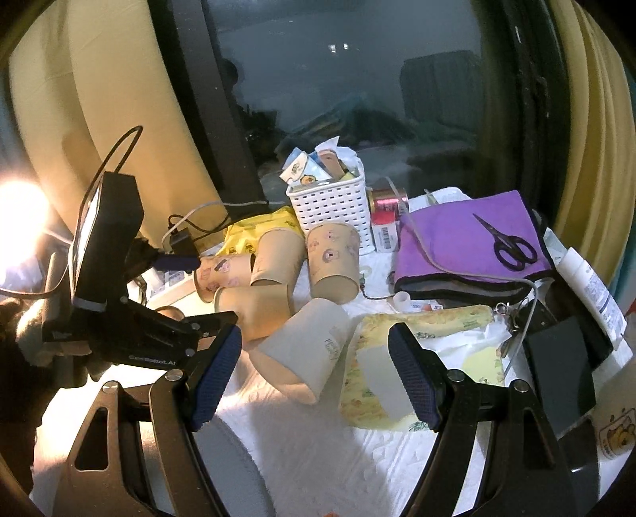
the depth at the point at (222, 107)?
~33.4 centimeters
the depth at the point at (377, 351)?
~16.4 centimeters
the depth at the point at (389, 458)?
~13.8 centimeters
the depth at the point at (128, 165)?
~29.9 centimeters
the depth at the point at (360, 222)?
~31.9 centimeters
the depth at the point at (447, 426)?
~5.2 centimeters
